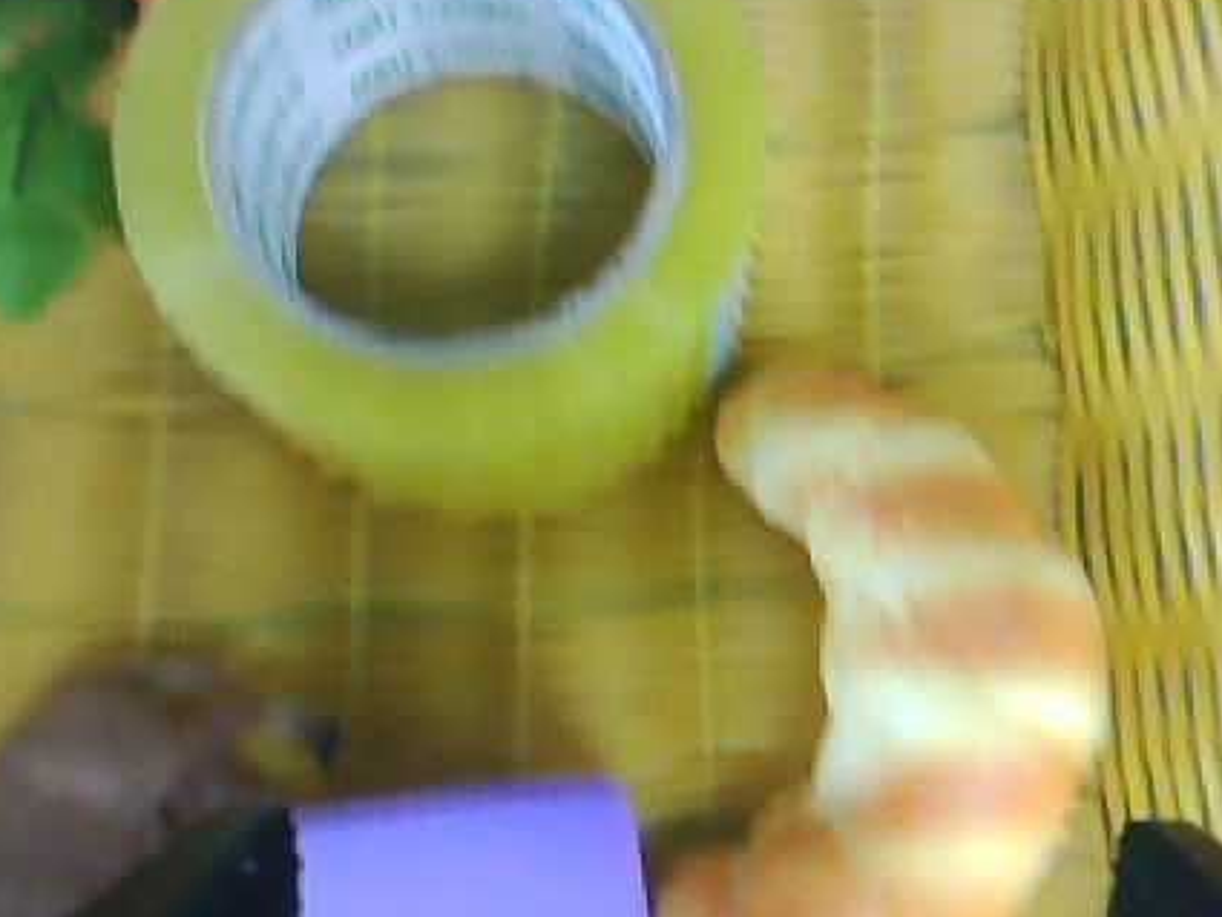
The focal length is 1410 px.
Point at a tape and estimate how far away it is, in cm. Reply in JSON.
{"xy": [288, 24], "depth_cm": 25.4}
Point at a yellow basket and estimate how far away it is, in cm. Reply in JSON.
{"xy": [1085, 185], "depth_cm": 28.3}
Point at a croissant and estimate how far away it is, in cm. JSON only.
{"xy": [881, 875], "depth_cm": 23.4}
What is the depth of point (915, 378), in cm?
28.5
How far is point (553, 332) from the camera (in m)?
0.236
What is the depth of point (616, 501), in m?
0.278
